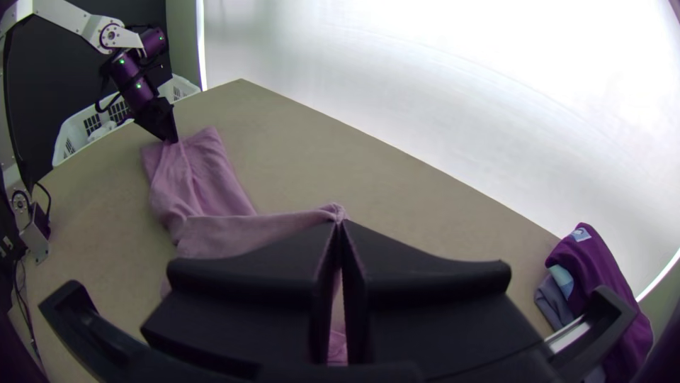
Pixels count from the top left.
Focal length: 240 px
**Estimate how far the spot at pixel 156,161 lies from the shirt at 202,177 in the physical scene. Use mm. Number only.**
114

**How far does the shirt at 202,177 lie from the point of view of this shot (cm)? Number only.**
33.6

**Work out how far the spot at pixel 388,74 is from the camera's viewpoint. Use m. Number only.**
0.449

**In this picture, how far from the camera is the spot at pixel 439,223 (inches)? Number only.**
12.6

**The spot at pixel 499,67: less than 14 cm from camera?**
no

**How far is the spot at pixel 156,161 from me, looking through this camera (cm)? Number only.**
34.3

